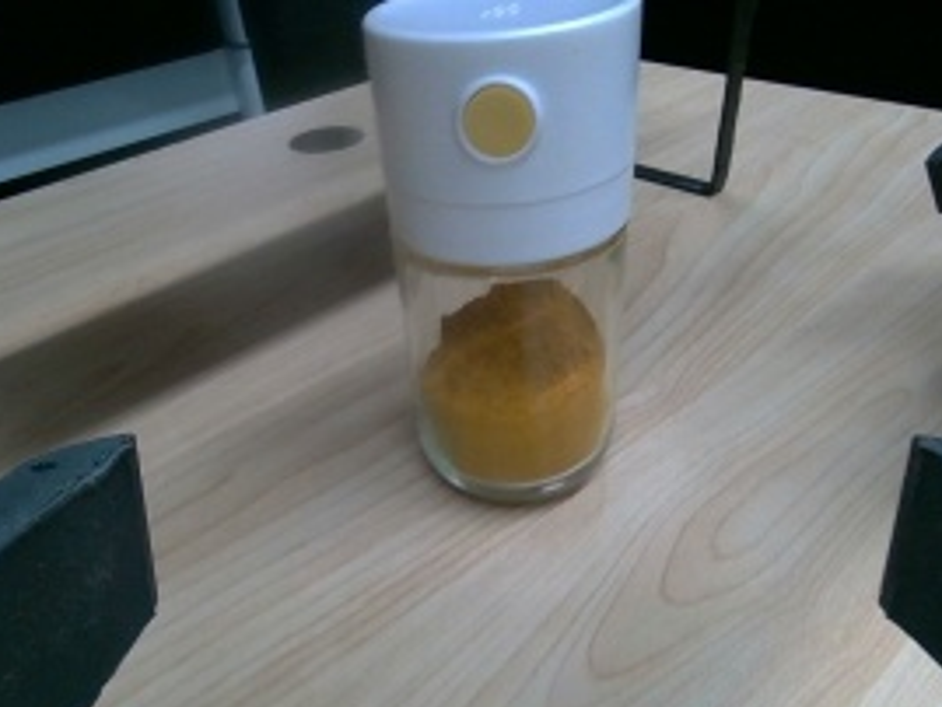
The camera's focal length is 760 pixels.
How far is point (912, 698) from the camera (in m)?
0.207
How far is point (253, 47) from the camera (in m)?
1.413
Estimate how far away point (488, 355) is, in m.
0.236
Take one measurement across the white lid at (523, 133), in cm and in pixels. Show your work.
Real span ≈ 7.0 cm
Edges: (379, 133), (632, 133)
Apparent span = 632 - 379 = 253 px
